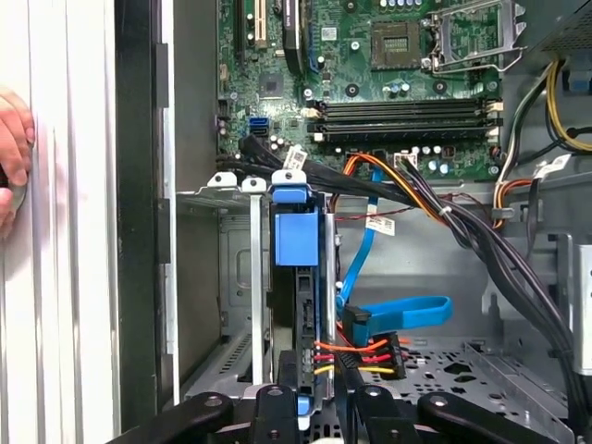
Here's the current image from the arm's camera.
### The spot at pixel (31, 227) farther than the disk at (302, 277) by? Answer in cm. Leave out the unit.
17.7

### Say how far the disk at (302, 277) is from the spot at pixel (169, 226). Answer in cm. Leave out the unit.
7.1

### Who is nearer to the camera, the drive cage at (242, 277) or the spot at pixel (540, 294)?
spot at pixel (540, 294)

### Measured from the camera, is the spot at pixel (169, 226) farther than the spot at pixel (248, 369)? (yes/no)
no

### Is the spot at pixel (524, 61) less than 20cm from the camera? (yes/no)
no

